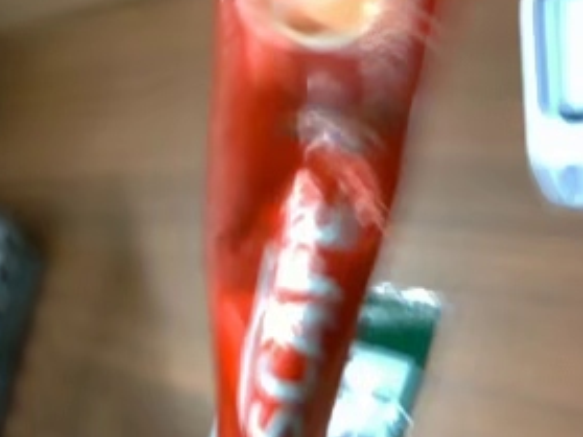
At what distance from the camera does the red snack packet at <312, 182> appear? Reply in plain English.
From where the picture was taken, the red snack packet at <312, 182> is about 8 centimetres away.

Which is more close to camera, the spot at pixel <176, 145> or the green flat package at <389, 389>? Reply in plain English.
Of the spot at pixel <176, 145> and the green flat package at <389, 389>, nearest the camera position is the green flat package at <389, 389>.

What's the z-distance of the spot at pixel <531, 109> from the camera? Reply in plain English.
The camera's distance to the spot at pixel <531, 109> comes out to 37 centimetres.

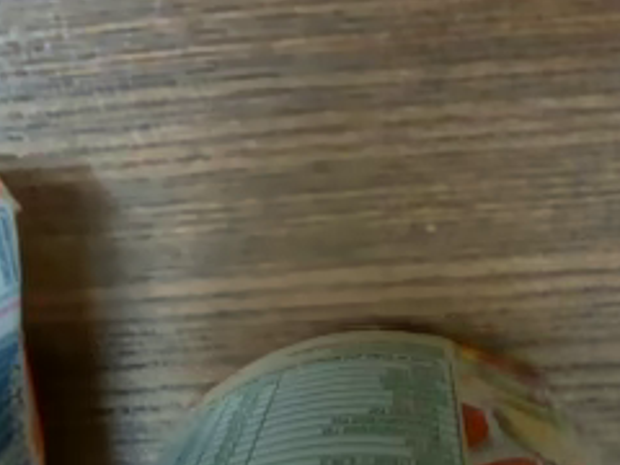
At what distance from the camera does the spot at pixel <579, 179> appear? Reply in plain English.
From where the picture was taken, the spot at pixel <579, 179> is about 11 centimetres away.

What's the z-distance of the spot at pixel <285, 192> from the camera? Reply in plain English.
The camera's distance to the spot at pixel <285, 192> comes out to 11 centimetres.

